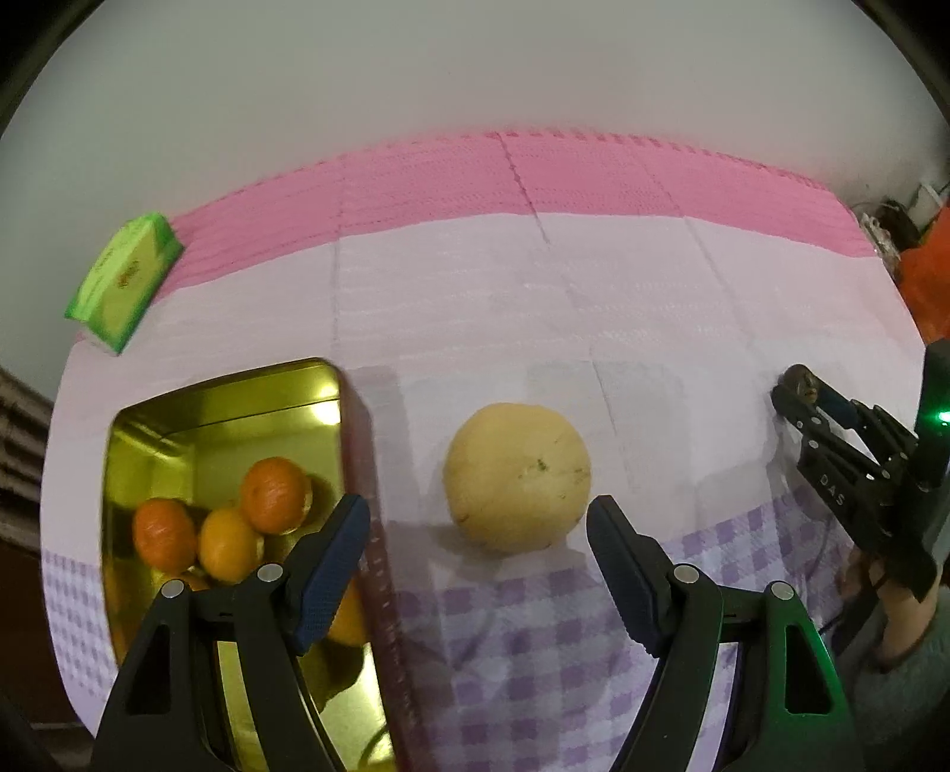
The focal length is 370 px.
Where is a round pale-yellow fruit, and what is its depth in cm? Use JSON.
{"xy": [517, 477], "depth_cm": 13.0}
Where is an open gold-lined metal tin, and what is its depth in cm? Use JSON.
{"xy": [238, 410], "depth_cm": 17.8}
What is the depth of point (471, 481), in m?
0.136
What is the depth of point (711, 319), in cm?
21.4
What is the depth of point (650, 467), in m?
0.176
